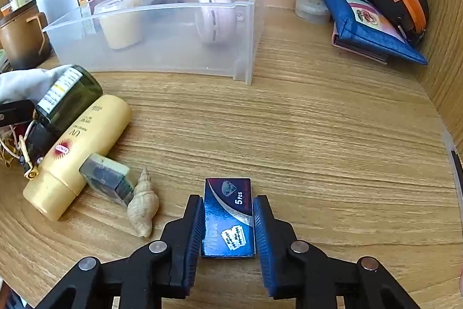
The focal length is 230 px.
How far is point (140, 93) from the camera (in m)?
0.207
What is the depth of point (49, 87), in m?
0.153
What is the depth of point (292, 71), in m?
0.227
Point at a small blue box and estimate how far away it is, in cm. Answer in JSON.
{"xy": [228, 218], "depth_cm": 11.2}
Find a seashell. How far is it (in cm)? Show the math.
Location: (143, 206)
Edge pixels: (131, 199), (159, 207)
Size in pixels = √((159 - 131)² + (207 - 199)²) = 29 px
Physical size ≈ 1.6 cm
Distance = focal length × physical size / size in pixels = 230 × 1.6 / 29 = 12.7 cm
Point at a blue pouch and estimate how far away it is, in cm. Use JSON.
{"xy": [369, 23], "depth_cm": 20.6}
